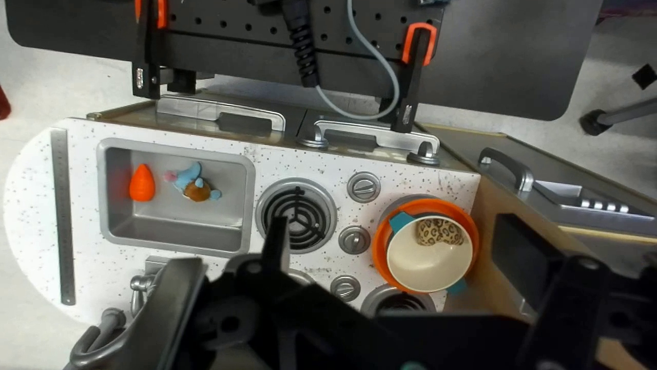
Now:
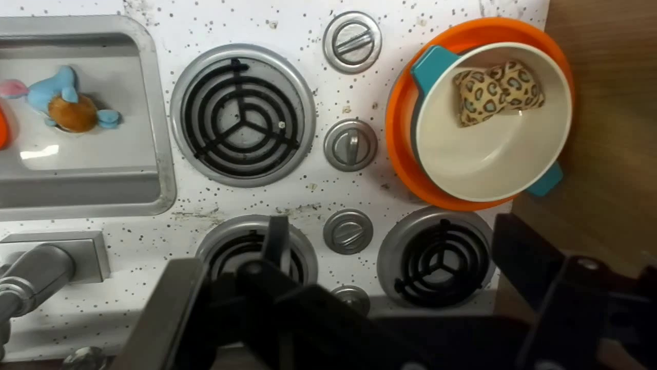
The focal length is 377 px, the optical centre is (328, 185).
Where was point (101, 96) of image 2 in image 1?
[212, 181]
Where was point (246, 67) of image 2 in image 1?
[303, 192]
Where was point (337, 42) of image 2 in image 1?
[355, 187]
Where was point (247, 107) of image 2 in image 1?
[299, 212]
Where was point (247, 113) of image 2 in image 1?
[298, 215]
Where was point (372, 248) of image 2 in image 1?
[358, 301]
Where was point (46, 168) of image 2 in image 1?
[170, 215]
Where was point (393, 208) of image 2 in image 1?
[374, 279]
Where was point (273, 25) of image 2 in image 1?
[321, 172]
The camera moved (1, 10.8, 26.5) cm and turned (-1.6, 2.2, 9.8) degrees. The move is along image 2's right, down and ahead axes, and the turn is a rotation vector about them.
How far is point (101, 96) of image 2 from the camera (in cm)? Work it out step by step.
Match in image 1: (212, 181)
Lens distortion: small
Corrected for the turn = (212, 181) rotated by (1.6, -2.2, -9.8) degrees = (196, 192)
Disparity in y = 192 - 96 = 96 px
Pixels from centre = 192 - 185 = 7 px
Depth = (focal length * move down - pixels from centre * move ahead) / disparity = (377 * 10.8 - 7 * 26.5) / 96 = (4071.6 - 185.5) / 96 = 3886.1 / 96 = 40.5 cm
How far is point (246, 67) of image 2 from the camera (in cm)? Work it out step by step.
Match in image 1: (303, 192)
Lens distortion: small
Corrected for the turn = (303, 192) rotated by (1.6, -2.2, -9.8) degrees = (289, 187)
Disparity in y = 187 - 67 = 120 px
Pixels from centre = 187 - 185 = 2 px
Depth = (focal length * move down - pixels from centre * move ahead) / disparity = (377 * 10.8 - 2 * 26.5) / 120 = (4071.6 - 53) / 120 = 4018.6 / 120 = 33.5 cm
